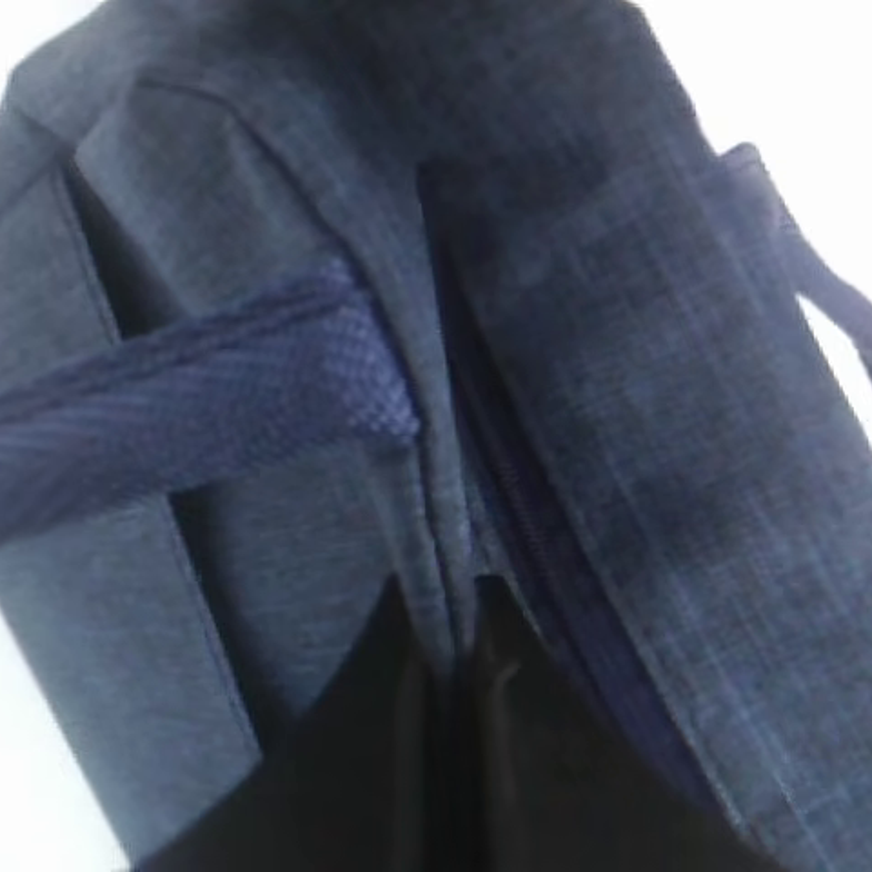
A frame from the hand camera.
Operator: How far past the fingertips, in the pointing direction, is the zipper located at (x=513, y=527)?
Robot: 0.9 inches
